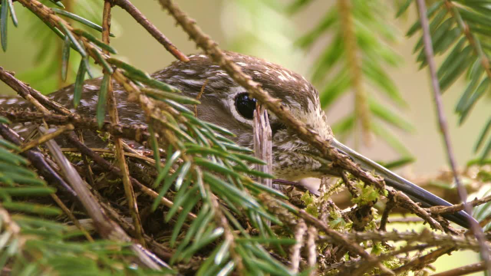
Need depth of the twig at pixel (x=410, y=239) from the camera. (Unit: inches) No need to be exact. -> Around 6 in.
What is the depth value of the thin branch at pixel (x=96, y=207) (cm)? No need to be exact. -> Around 15 cm.
